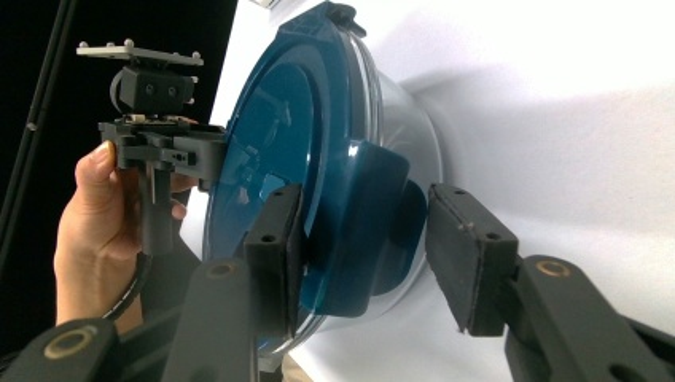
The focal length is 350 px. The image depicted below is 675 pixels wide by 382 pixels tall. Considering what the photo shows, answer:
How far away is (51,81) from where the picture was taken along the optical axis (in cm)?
108.4

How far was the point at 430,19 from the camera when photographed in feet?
0.590

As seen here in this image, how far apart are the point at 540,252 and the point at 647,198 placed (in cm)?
3.2

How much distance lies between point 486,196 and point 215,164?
146 mm

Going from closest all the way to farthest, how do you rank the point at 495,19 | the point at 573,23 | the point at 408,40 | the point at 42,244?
1. the point at 573,23
2. the point at 495,19
3. the point at 408,40
4. the point at 42,244

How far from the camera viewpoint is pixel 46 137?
3.542 ft

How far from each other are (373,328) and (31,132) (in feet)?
4.373

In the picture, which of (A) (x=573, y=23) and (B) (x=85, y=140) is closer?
(A) (x=573, y=23)

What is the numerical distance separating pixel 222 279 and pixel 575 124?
0.380 feet

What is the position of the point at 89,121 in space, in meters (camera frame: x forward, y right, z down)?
(1.138, -0.818, -0.228)

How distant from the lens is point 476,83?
0.147 meters

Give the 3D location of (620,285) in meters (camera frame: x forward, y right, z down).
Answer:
(0.094, 0.078, 0.026)

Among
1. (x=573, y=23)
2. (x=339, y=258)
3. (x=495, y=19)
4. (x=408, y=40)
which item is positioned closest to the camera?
(x=339, y=258)

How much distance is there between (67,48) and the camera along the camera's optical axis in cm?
110.9

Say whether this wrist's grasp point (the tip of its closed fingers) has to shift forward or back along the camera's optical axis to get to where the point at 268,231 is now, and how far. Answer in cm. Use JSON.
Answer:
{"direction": "back", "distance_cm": 4.1}

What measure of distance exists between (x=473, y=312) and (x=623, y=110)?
80 mm

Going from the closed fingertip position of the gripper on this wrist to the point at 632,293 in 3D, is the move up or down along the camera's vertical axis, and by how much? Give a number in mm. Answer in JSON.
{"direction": "down", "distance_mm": 21}

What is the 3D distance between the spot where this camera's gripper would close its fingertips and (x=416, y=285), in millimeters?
62

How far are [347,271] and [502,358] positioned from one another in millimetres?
68

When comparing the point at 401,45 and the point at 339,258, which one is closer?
the point at 339,258

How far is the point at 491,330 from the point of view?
7.3 cm

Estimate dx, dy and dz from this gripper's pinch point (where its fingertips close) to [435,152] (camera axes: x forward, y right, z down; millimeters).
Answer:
(40, 35, -24)

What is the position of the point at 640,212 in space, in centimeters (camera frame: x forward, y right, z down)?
(9.3, 8.3, 0.6)

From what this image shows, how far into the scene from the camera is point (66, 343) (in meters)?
0.050

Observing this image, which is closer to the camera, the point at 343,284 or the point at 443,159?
the point at 343,284

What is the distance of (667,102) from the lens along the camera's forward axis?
0.308 ft

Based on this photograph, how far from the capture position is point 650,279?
0.089 metres
